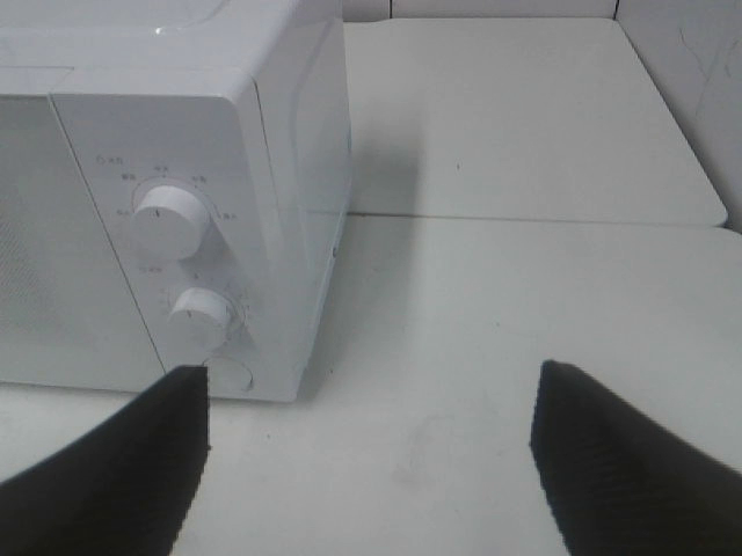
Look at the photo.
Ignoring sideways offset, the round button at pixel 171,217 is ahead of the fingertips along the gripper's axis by 7.5 in.
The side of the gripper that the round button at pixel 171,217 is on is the left.
